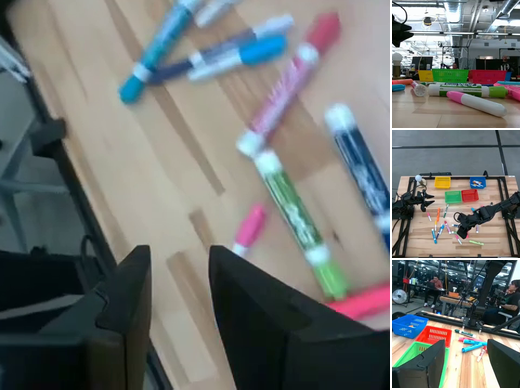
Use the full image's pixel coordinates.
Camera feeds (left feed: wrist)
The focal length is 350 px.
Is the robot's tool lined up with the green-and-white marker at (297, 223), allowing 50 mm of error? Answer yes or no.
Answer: No
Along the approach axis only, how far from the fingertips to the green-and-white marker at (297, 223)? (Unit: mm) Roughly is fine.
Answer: ~144 mm
